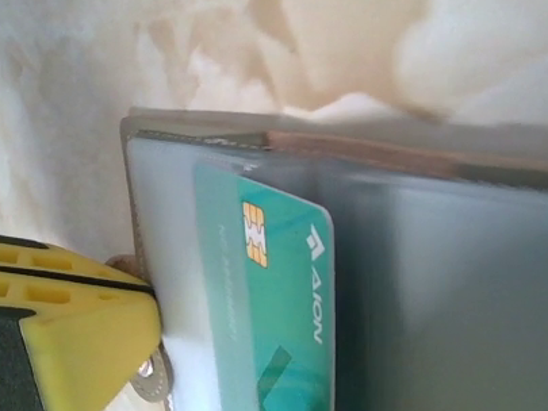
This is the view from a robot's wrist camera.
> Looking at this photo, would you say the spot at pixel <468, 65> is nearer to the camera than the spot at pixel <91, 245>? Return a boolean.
True
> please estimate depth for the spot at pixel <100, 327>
13.0 cm.
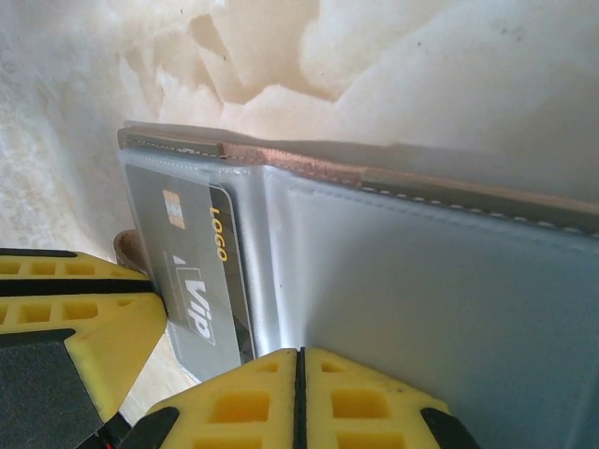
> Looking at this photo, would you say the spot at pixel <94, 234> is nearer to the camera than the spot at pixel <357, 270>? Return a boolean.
False
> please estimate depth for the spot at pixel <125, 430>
32.1 cm.
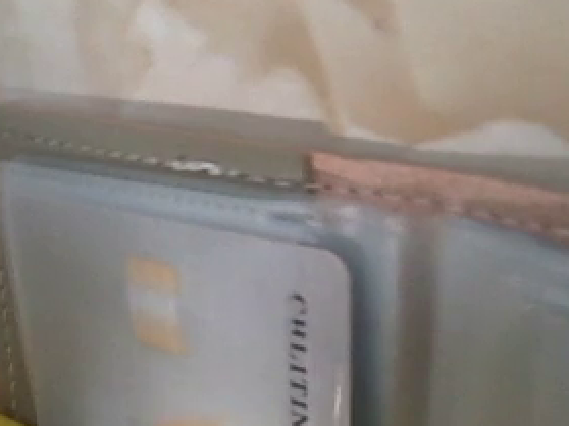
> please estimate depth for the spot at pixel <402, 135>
7.7 cm.
